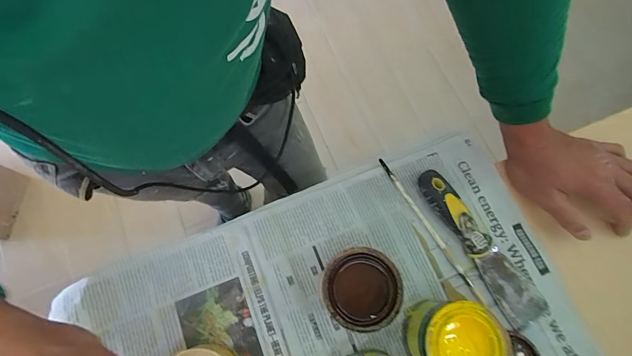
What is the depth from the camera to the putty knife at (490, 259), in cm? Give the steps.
Edges: (422, 172), (535, 320)
True span across the view ≈ 20.8 cm
Span in pixels = √((535 - 422)² + (320 - 172)²) = 186 px
Focal length ≈ 340 px
Depth = focal length × true span / span in pixels = 340 × 20.8 / 186 = 38.0 cm
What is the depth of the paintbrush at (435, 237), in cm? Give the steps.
Edges: (380, 159), (487, 309)
True span across the view ≈ 21.4 cm
Span in pixels = √((487 - 380)² + (309 - 159)²) = 184 px
Depth = focal length × true span / span in pixels = 340 × 21.4 / 184 = 39.5 cm
